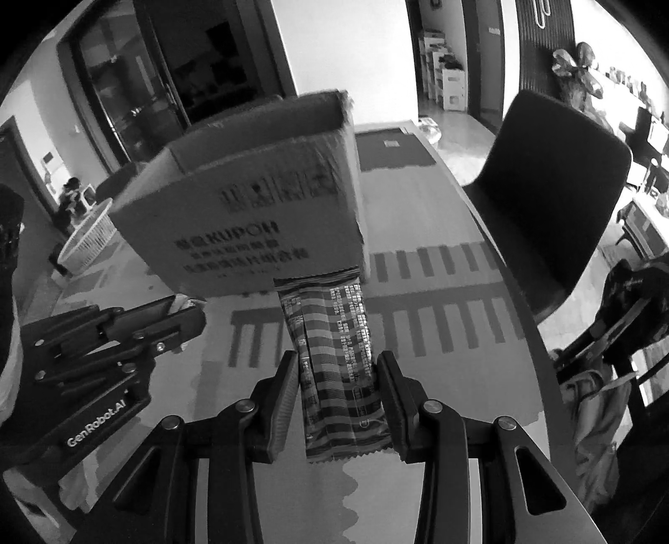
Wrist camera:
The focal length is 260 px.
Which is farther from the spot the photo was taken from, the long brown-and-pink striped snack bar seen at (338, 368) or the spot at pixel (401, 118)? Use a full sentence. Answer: Of the long brown-and-pink striped snack bar seen at (338, 368) and the spot at pixel (401, 118), the one with the larger depth is the spot at pixel (401, 118).
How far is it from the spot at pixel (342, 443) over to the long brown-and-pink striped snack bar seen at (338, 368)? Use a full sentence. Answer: From the spot at pixel (342, 443) to the long brown-and-pink striped snack bar seen at (338, 368) it is 3.6 centimeters.
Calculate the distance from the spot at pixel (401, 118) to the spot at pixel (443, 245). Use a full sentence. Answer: The spot at pixel (401, 118) and the spot at pixel (443, 245) are 121.8 centimeters apart.
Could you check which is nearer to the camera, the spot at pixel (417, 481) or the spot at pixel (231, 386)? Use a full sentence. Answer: Depth-wise, of the spot at pixel (417, 481) and the spot at pixel (231, 386), the nearer is the spot at pixel (417, 481).
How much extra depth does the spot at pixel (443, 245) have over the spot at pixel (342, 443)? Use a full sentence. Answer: Taking the spot at pixel (342, 443) as the reference, the spot at pixel (443, 245) is farther away by 15.6 centimeters.
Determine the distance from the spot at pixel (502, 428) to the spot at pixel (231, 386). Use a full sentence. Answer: A string stretched from the spot at pixel (502, 428) to the spot at pixel (231, 386) would measure 21.3 centimeters.
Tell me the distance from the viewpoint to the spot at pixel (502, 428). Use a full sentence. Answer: The depth of the spot at pixel (502, 428) is 6.0 centimeters.
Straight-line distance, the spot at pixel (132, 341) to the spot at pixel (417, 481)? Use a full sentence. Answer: The direct distance between the spot at pixel (132, 341) and the spot at pixel (417, 481) works out to 19.5 centimeters.
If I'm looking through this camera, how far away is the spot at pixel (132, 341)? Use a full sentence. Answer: The estimated depth of the spot at pixel (132, 341) from the camera is 9.2 centimeters.
